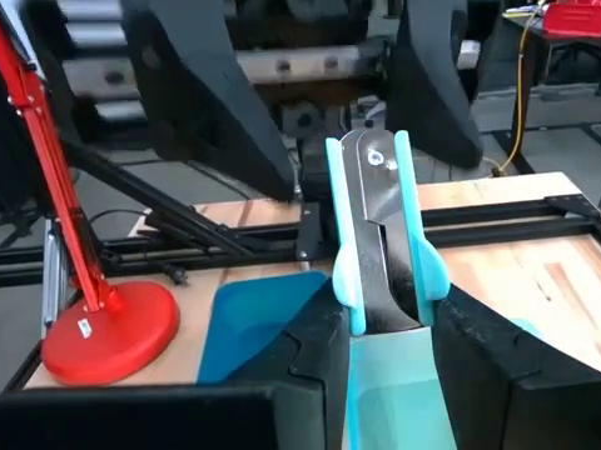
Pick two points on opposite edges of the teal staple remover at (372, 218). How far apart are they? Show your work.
True size ≈ 5.5 cm
Edges: (348, 133), (404, 329)
Size in pixels = √((404 - 348)² + (329 - 133)²) = 204 px
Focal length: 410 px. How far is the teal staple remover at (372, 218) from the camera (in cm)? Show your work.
Distance from the camera = focal length × true size / size in pixels = 410 × 5.5 / 204 = 11.1 cm
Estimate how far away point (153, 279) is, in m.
0.58
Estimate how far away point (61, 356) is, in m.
0.45
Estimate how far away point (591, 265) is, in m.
0.54
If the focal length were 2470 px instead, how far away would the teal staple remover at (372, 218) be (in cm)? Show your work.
Distance from the camera = focal length × true size / size in pixels = 2470 × 5.5 / 204 = 66.6 cm
